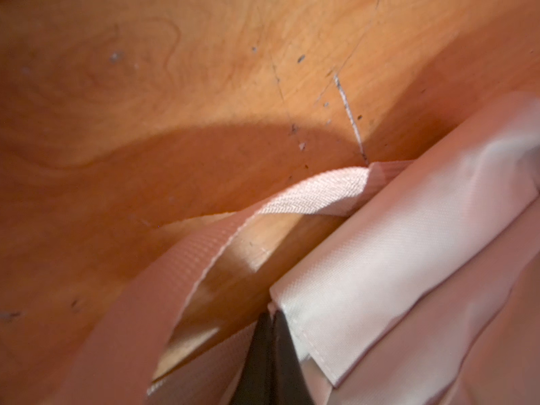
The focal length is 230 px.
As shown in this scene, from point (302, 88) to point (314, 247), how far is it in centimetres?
6.4

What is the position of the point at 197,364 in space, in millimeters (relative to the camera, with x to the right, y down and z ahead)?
(-28, 60, 92)

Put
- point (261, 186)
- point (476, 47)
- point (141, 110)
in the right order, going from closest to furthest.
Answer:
point (141, 110)
point (261, 186)
point (476, 47)

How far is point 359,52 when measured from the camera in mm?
93

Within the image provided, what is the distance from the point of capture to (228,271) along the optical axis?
90mm

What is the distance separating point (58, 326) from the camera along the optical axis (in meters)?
0.070

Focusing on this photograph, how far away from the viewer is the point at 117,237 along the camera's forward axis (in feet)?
0.232

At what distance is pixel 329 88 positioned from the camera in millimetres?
91

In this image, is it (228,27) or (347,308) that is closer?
(228,27)

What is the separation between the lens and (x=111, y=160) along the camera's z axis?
0.066 m

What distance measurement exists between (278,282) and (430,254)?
71mm

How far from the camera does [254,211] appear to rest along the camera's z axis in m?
0.080

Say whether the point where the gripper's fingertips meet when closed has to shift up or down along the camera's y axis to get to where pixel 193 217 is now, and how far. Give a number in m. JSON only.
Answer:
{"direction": "up", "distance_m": 0.043}

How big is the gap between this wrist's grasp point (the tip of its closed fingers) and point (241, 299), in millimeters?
15

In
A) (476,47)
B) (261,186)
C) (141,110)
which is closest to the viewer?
(141,110)

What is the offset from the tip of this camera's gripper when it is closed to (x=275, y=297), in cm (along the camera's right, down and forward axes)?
(0.3, -1.2, -0.2)

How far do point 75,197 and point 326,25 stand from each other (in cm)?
10.0

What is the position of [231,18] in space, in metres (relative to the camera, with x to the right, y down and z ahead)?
(-0.012, -0.055, 0.070)

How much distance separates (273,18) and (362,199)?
0.256 feet

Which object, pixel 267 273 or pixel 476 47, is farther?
pixel 476 47

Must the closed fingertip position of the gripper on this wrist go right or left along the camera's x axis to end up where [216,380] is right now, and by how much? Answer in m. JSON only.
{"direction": "left", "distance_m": 0.022}

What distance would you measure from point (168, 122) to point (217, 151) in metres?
0.017

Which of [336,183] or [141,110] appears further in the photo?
[336,183]

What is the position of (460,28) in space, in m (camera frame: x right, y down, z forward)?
(0.101, -0.086, 0.117)

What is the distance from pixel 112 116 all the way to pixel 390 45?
114mm

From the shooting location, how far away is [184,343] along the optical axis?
89 mm

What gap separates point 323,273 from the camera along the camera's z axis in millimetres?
95
